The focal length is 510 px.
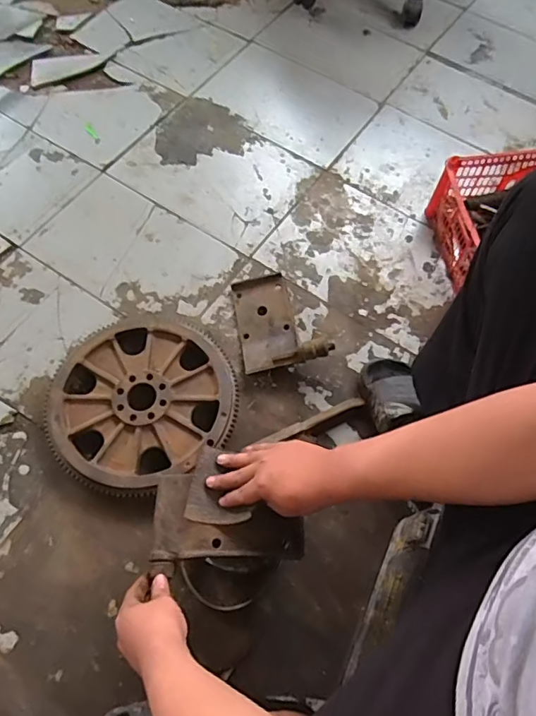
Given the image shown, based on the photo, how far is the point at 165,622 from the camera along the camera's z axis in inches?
20.94

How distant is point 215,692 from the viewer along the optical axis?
1.397ft

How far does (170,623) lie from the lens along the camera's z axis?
1.752 feet

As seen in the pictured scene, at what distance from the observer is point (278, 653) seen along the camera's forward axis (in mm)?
737

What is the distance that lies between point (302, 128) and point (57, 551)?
98.0cm

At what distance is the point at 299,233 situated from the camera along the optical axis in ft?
3.42

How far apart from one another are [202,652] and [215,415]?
347 millimetres

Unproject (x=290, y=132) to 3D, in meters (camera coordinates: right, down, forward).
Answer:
(0.052, -0.509, 1.144)

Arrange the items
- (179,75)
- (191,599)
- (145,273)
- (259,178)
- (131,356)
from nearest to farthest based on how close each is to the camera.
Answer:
(191,599) → (131,356) → (145,273) → (259,178) → (179,75)

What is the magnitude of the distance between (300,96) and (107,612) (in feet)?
3.70

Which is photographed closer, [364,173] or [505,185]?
[505,185]

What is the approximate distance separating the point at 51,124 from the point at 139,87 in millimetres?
223

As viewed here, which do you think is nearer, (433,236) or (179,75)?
(433,236)

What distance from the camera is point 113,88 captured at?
1.16 meters

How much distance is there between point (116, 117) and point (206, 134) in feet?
0.65

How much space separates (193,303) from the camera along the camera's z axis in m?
0.97

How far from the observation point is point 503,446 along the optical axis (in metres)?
0.43

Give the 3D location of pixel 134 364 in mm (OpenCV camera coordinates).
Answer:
(-228, 10, 865)

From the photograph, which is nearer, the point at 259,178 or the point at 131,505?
the point at 131,505

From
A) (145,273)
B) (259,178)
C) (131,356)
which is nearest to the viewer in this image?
(131,356)

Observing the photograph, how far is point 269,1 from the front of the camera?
1337mm

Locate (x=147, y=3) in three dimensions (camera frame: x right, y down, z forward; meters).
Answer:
(-0.302, -0.884, 1.266)

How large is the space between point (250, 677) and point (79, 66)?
129.1 centimetres
